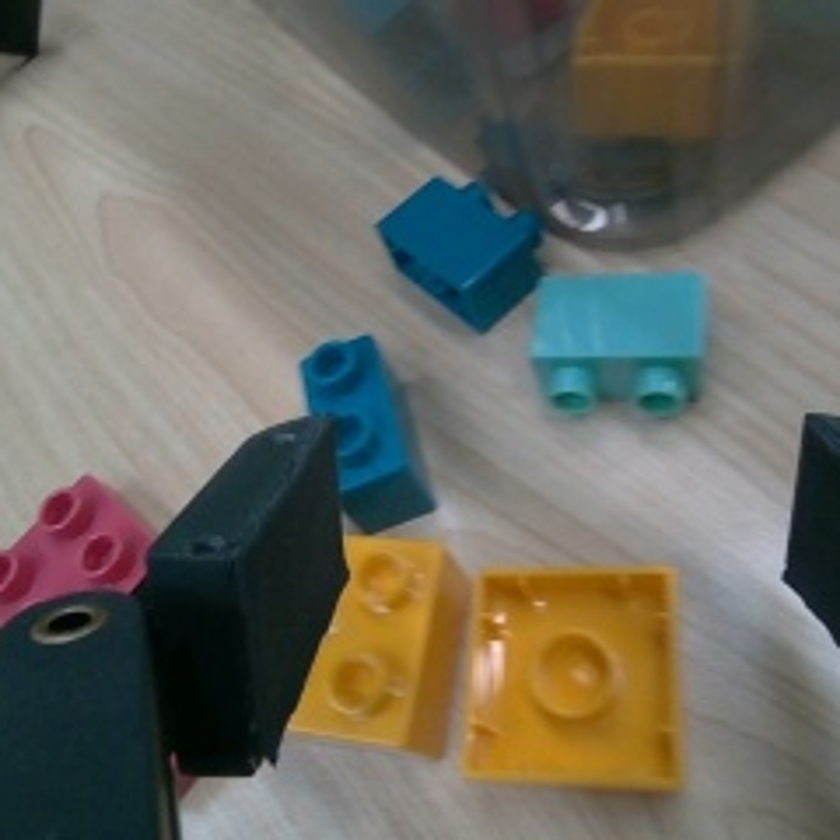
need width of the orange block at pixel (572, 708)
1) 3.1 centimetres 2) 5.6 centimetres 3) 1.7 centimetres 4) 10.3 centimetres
1
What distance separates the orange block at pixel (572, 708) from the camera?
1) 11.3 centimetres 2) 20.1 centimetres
1
